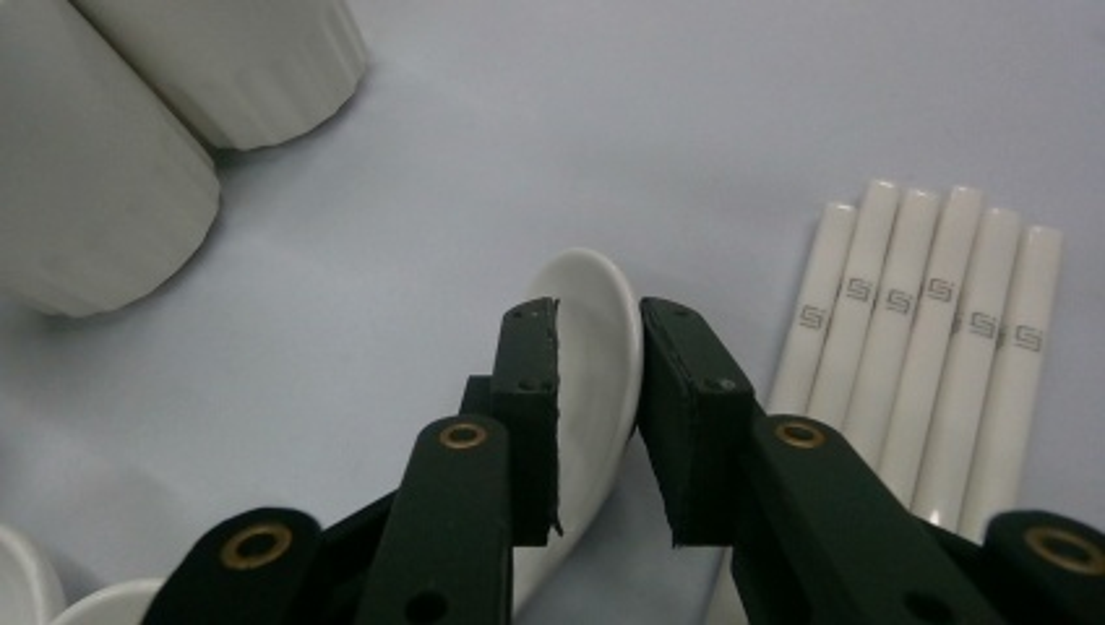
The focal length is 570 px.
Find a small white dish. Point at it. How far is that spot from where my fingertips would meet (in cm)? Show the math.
Where the fingertips would meet: pixel (596, 345), depth ≈ 11.2 cm
Small white dish: pixel (582, 279), depth ≈ 10.5 cm
Forward = object depth - fingertip depth = 10.5 - 11.2 = -0.7 cm
Right of the fingertips ≈ -0.3 cm
Down from the fingertips ≈ -1.2 cm
Total distance = sqrt(forward^2 + right^2 + down^2) = sqrt((-0.7)^2 + (-0.3)^2 + (-1.2)^2) = 1.4 cm
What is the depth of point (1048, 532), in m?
0.054
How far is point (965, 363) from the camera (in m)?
0.110
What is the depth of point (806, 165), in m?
0.144
